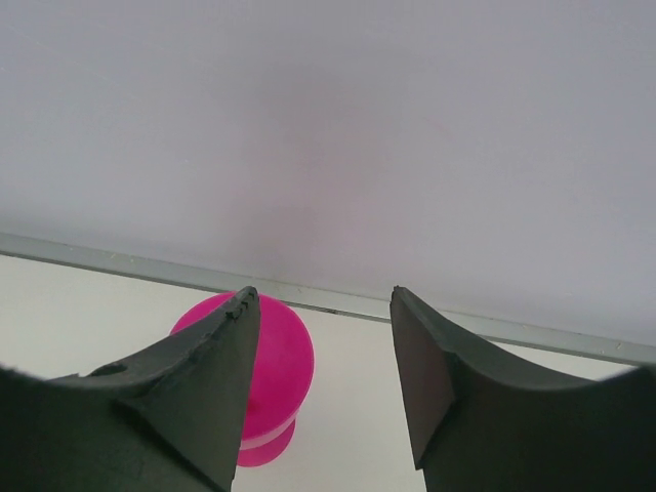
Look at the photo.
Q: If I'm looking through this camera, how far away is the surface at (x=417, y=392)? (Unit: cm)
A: 10.6cm.
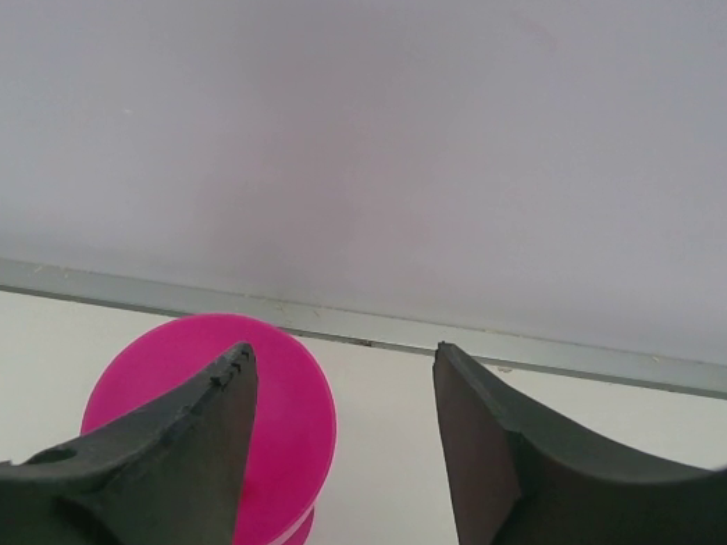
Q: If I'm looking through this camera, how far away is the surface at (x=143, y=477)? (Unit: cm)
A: 6.6cm.
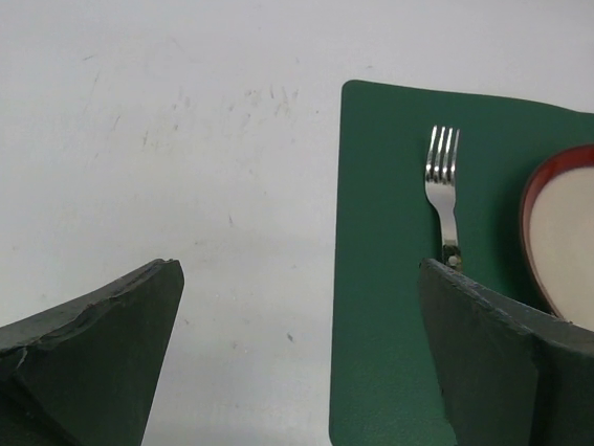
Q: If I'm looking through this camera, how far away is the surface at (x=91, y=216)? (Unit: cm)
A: 28.2cm.
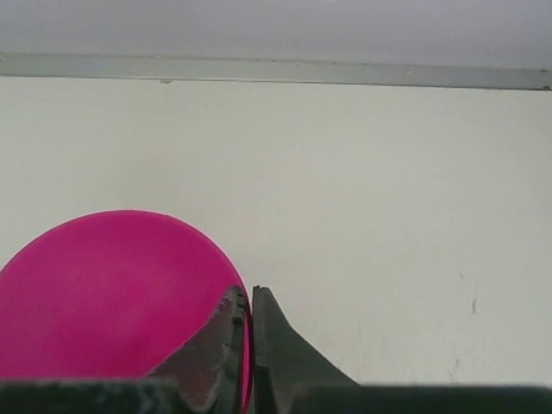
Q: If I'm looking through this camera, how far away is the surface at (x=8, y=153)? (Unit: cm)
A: 36.1cm.
